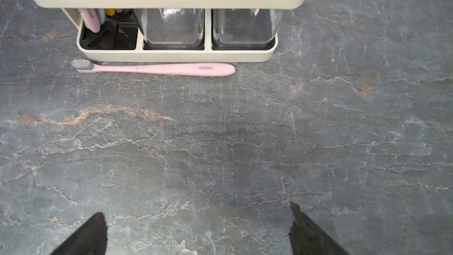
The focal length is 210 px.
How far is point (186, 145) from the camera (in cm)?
21.9
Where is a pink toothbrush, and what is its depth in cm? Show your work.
Location: (205, 70)
Edges: (72, 65), (235, 70)
Apparent size = √((235 - 72)² + (70 - 65)²) = 163 px
Actual size ≈ 18.4 cm
Distance from the camera = focal length × actual size / apparent size = 210 × 18.4 / 163 = 23.7 cm
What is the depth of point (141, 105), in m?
0.23
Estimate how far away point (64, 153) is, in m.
0.22
